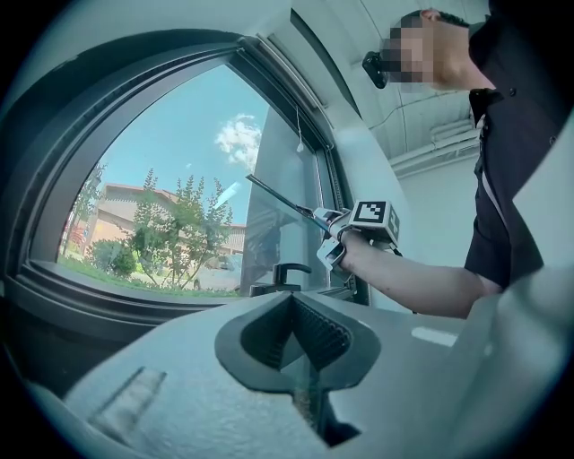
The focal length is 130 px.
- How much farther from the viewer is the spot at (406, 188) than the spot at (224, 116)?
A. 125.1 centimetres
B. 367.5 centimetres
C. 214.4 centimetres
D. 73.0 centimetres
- A.
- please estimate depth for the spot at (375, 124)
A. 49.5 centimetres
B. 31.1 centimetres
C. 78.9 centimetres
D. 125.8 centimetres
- D.
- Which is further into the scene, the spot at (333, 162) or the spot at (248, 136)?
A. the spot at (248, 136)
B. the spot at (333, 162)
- B.
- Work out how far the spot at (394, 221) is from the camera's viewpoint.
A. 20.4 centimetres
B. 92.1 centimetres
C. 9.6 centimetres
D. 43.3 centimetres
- A.
